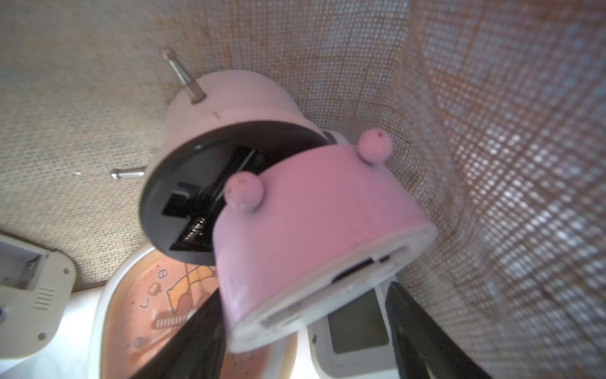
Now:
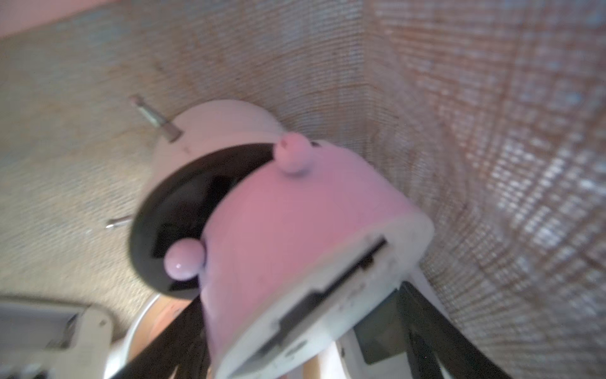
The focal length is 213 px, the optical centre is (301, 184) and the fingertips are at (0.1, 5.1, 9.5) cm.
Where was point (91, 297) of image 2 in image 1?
[58, 241]
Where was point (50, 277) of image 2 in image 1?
[22, 211]
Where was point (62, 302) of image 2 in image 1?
[25, 240]
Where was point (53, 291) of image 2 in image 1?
[19, 227]
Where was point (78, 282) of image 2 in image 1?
[50, 223]
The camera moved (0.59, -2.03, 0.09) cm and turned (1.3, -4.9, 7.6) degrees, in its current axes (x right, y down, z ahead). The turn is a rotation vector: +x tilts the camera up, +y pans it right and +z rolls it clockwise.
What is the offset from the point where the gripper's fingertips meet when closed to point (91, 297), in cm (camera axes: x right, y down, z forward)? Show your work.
Same point in image 1: (58, 241)
Lens distortion: small, but non-square pixels can throw off triangulation
Depth by eye ~ 16.4 cm
Right of the camera ~ -16.3 cm
Down from the camera ~ 8.1 cm
Offset = (right, down, depth) - fingertips = (-16.3, 8.1, 16.4) - (0.1, 5.1, 9.5) = (-16.4, 3.0, 6.9) cm
Would the fingertips close on that exact spot? no
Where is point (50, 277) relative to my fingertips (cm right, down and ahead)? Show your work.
Same point in image 1: (22, 211)
Lens distortion: small, but non-square pixels can throw off triangulation
Depth by eye ~ 14.8 cm
Right of the camera ~ -17.5 cm
Down from the camera ~ 6.0 cm
Offset = (right, down, depth) - fingertips = (-17.5, 6.0, 14.8) - (0.1, 5.1, 9.5) = (-17.6, 0.9, 5.3) cm
Would the fingertips close on that exact spot? no
